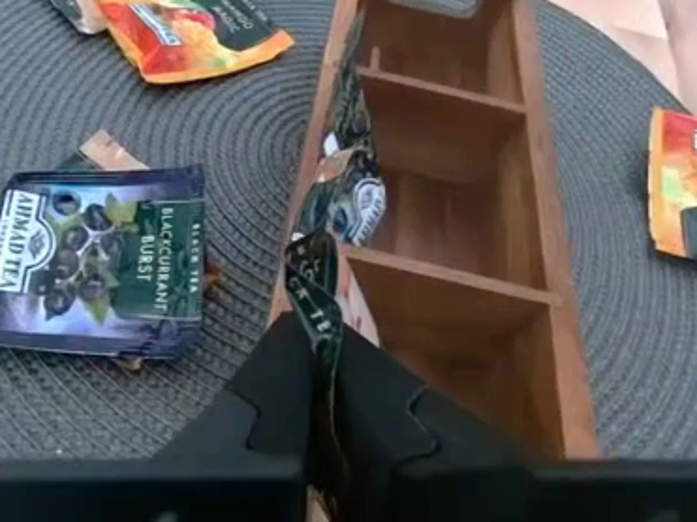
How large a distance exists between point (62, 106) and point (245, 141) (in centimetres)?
7.6

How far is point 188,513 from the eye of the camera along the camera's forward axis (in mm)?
34

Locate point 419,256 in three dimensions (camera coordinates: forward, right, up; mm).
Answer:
(218, 24, 2)

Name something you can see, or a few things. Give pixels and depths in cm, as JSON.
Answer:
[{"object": "tray", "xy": [491, 214], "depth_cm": 22.6}, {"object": "dark blue sachet", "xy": [85, 258], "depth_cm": 17.9}]

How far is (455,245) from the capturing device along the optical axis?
0.226m

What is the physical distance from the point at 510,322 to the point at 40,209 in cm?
14.4

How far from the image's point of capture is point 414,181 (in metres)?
0.233

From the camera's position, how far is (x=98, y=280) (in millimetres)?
177

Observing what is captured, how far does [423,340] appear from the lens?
0.183 meters

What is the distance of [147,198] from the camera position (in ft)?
0.642

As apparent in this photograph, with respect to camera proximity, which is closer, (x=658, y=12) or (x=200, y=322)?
(x=200, y=322)

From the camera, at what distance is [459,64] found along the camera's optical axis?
0.901ft

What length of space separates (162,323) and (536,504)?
0.508ft

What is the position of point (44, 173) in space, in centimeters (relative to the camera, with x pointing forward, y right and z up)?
(18.8, -10.1, 2.9)

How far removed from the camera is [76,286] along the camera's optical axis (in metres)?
0.174

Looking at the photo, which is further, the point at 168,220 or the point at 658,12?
the point at 658,12

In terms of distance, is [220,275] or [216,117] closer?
[220,275]

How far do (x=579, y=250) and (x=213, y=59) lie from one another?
0.565 feet
